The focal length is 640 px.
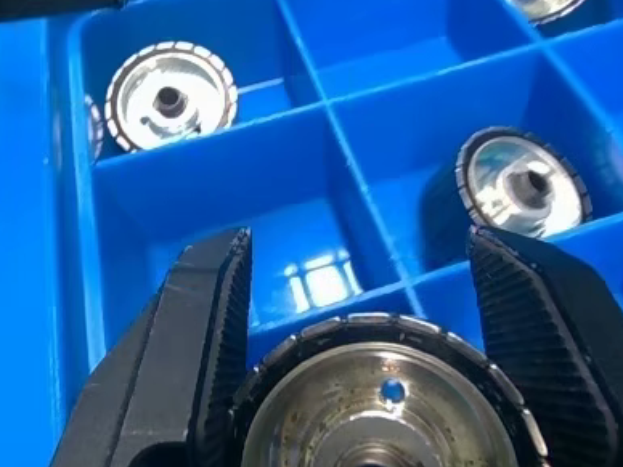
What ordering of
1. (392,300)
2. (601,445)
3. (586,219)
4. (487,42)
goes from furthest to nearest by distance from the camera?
(487,42) > (586,219) > (392,300) > (601,445)

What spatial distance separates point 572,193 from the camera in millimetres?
157

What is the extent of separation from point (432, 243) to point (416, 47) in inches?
2.89

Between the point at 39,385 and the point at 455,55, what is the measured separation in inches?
6.28

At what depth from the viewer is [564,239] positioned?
0.439 ft

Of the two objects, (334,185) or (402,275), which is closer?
(402,275)

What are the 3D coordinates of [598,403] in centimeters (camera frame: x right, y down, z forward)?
(2.8, 1.7, 6.5)

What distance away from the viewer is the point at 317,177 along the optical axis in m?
0.17

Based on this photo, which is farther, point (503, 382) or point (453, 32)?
point (453, 32)

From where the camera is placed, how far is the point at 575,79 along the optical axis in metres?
0.16

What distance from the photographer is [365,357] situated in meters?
0.08

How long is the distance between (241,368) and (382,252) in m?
0.06

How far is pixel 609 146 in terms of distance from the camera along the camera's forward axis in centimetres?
15.0

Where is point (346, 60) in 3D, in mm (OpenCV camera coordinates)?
(11, -57, 205)

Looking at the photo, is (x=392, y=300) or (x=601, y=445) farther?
(x=392, y=300)

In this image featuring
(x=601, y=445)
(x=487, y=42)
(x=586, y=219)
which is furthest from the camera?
(x=487, y=42)

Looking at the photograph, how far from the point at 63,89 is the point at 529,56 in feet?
0.38

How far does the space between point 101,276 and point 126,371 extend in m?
0.06

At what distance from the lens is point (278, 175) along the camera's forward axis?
6.58 inches

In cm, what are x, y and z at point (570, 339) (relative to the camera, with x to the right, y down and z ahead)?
(2.9, 1.2, 7.3)

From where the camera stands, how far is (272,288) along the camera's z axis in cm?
16.9

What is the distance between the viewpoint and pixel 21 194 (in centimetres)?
12.2

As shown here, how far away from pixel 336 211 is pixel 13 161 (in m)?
0.08
